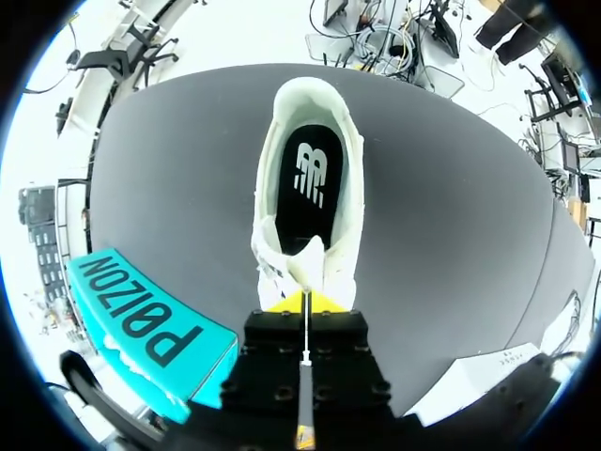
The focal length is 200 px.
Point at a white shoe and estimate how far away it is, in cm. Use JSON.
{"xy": [307, 225], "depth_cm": 18.5}
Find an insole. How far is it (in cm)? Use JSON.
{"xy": [312, 157], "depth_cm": 17.6}
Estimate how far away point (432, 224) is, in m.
0.205
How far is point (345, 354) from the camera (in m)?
0.062
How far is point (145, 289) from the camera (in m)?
0.261
